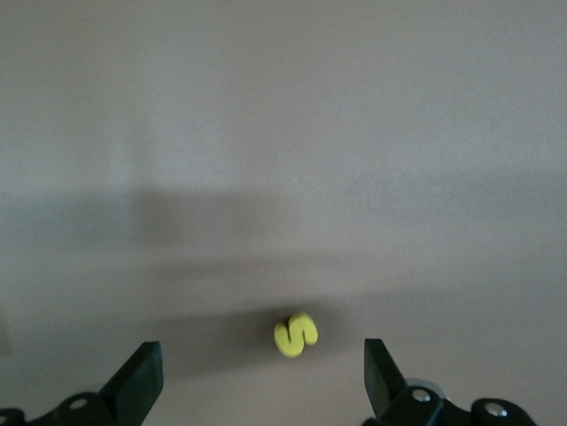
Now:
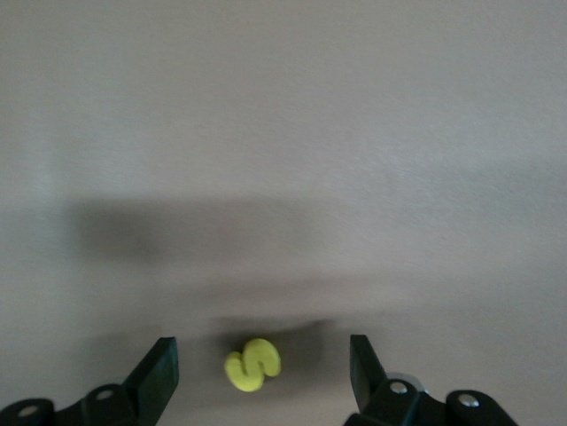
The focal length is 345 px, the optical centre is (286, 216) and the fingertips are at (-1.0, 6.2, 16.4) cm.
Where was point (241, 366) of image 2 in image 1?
[287, 335]
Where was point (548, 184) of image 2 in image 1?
[541, 190]
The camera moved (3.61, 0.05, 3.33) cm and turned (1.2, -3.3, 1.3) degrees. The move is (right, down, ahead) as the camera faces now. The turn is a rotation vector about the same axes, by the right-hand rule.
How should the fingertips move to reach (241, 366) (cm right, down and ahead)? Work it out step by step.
In image 1: (287, 335)
Lens distortion: small
Without the rotation = (287, 335) rotated by (-1.2, 3.3, -1.3) degrees = (310, 343)
Parallax in x = 310 - 241 = 69 px
Pixels from centre = 310 - 286 = 24 px
Depth = (focal length · move right - pixels from centre · move ahead) / parallax = (345 · 3.61 - 24 · 3.33) / 69 = (1245.45 - 79.92) / 69 = 1165.53 / 69 = 16.9 cm
Right of the camera = (x - centre x) · depth / focal length = (241 - 286) · 16.9 / 345 = -2.2 cm
Down from the camera = (y - centre y) · depth / focal length = (366 - 216) · 16.9 / 345 = 7.3 cm
Offset = (right, down, depth) - fingertips = (-2.2, 7.3, 16.9) - (-1.0, 6.2, 16.4) = (-1.2, 1.1, 0.5) cm
If I closed now, would that point be between the fingertips? maybe
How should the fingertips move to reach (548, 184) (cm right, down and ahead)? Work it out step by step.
In image 1: (541, 190)
Lens distortion: small, but there's too little parallax to triangulate reliably
Estimated depth ≈ 17.8 cm
Right of the camera ≈ 13.7 cm
Down from the camera ≈ -1.7 cm
Offset = (right, down, depth) - fingertips = (13.7, -1.7, 17.8) - (-1.0, 6.2, 16.4) = (14.7, -7.9, 1.4) cm
If I closed now, would that point be between the fingertips? no
